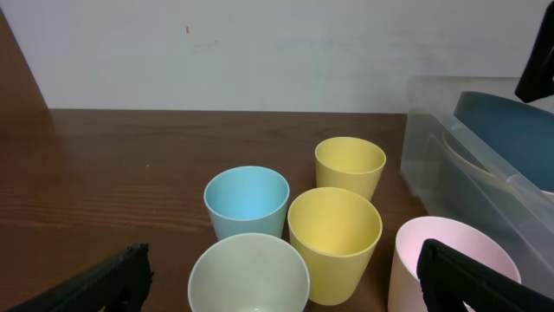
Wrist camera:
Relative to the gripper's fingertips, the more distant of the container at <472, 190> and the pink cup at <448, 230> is the container.
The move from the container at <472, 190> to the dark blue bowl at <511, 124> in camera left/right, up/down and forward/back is 0.140 meters to the right, 0.073 meters up and 0.126 meters forward.
